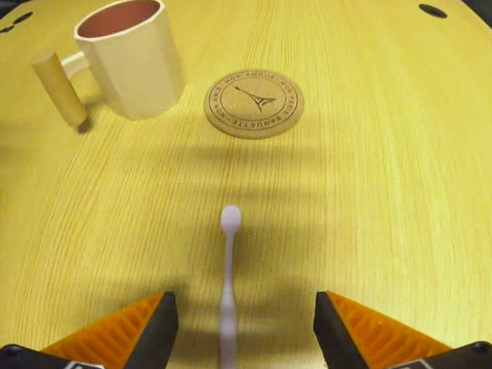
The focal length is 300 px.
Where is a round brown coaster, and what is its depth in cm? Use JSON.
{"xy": [255, 99], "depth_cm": 27.6}
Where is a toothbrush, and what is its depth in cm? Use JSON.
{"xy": [230, 215], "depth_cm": 21.1}
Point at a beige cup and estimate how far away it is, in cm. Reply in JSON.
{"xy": [125, 38], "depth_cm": 19.2}
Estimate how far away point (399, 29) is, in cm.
34.5
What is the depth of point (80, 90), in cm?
31.9
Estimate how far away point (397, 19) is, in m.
0.365
